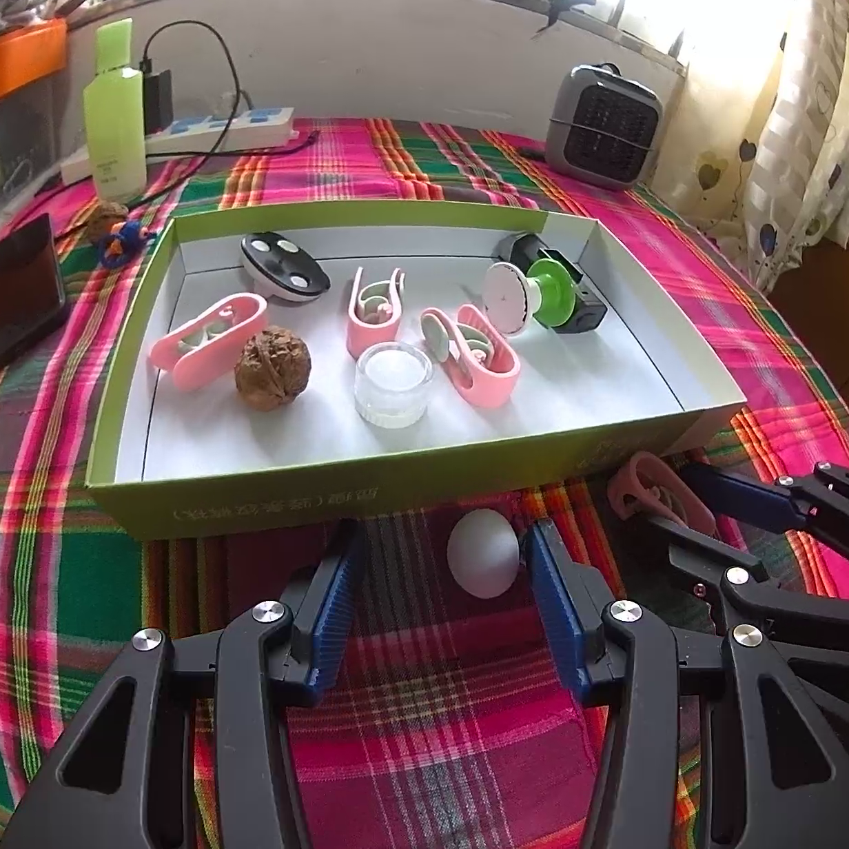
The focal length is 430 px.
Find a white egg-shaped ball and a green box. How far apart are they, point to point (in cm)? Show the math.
White egg-shaped ball: at (485, 553), depth: about 12.0 cm
Green box: at (377, 484), depth: about 11.3 cm
Offset across the image: about 3.7 cm
Depth offset = 12.0 - 11.3 = 0.7 cm
Straight-line distance = sqrt(offset across the image^2 + depth offset^2) = sqrt(3.7^2 + 0.7^2) = 3.8 cm
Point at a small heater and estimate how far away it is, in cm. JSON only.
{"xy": [608, 126], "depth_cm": 33.5}
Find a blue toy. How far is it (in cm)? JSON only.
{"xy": [122, 240], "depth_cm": 17.4}
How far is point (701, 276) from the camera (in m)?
0.313
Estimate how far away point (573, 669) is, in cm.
7.1
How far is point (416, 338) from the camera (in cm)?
18.2
